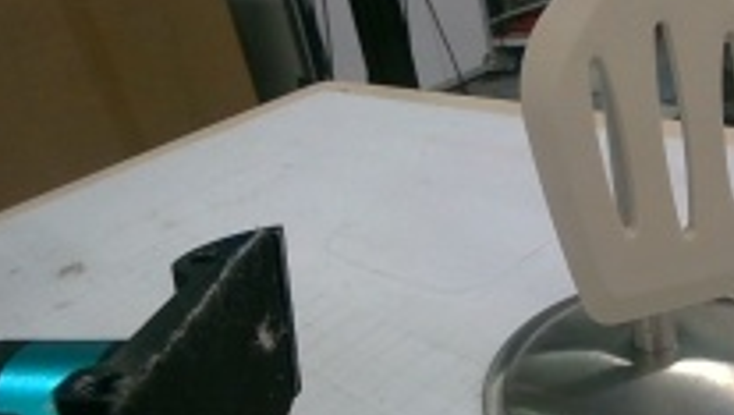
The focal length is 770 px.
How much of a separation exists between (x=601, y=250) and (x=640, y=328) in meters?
0.095

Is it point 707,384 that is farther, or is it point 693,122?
point 707,384

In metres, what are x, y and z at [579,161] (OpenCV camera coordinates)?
(0.060, -0.013, 0.210)

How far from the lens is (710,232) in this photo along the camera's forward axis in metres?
0.219

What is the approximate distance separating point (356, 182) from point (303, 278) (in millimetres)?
142

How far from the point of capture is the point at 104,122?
6.884 feet

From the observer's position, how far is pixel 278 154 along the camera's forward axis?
2.310 feet

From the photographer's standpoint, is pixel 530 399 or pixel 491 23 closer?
pixel 530 399

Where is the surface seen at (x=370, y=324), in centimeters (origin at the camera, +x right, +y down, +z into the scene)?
(0.3, 6.1, 40.6)

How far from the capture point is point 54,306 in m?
0.529

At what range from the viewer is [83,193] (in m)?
0.738

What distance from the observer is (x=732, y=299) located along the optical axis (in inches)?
12.93

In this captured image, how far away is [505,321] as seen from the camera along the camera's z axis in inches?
14.73

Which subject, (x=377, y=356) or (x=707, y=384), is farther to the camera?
(x=377, y=356)

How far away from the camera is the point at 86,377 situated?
0.224 feet

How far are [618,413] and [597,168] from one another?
0.121 m

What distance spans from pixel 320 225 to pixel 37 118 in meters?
1.690
